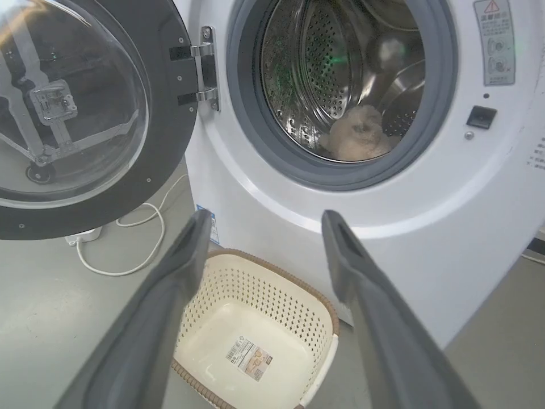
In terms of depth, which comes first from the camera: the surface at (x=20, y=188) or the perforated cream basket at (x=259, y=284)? the surface at (x=20, y=188)
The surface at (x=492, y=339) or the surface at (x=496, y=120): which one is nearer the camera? the surface at (x=496, y=120)
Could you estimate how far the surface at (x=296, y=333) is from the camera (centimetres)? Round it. approx. 58 cm
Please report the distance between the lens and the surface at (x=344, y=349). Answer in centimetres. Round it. approx. 58 cm
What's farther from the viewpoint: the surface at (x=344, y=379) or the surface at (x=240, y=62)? the surface at (x=344, y=379)
